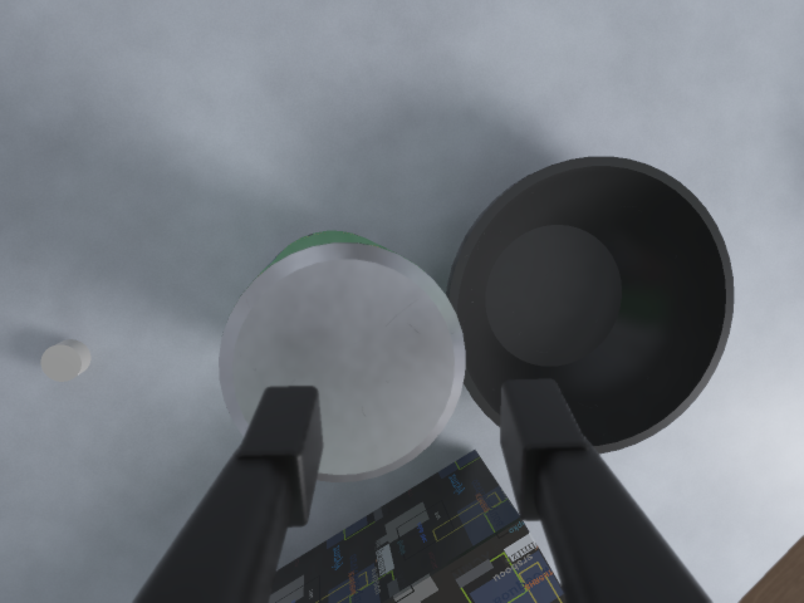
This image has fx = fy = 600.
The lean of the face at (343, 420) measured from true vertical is 90 deg.
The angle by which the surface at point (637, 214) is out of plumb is 34 deg.
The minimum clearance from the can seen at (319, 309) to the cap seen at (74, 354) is 76mm.
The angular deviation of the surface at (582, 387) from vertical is 42 deg.
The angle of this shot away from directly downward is 12 deg.
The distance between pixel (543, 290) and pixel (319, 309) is 161mm.
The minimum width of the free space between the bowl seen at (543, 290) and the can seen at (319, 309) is 11mm.
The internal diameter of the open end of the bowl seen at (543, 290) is 117mm.
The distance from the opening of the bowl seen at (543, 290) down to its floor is 43mm.
